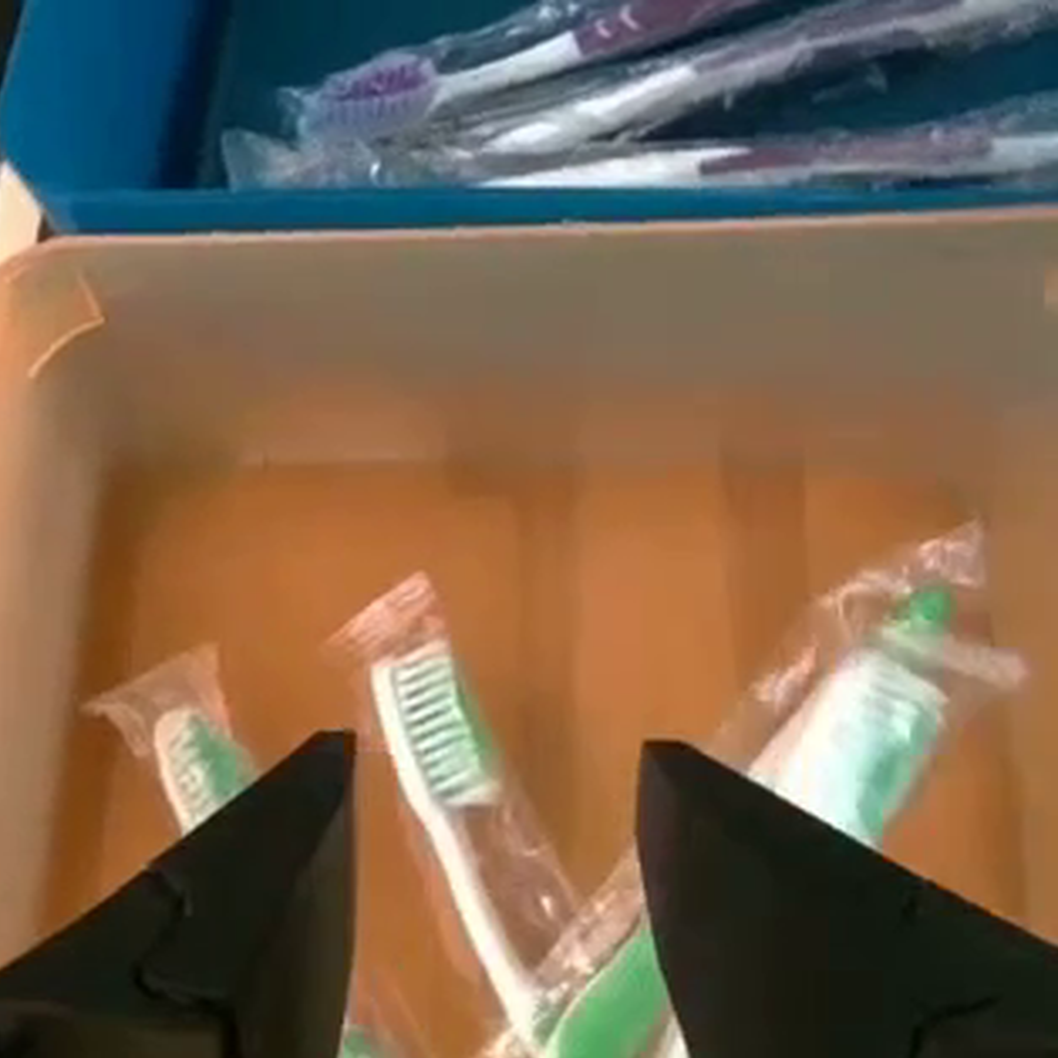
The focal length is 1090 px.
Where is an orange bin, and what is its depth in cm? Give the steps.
Location: (601, 288)
Edges: (601, 875), (614, 228)
Size in the image = √((614 − 601)² + (875 − 228)²) = 647 px
True size ≈ 10.9 cm
Distance from the camera = focal length × true size / size in the image = 1090 × 10.9 / 647 = 18.4 cm
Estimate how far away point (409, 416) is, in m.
0.210
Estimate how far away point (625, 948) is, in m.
0.179
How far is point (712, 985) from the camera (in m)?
0.086
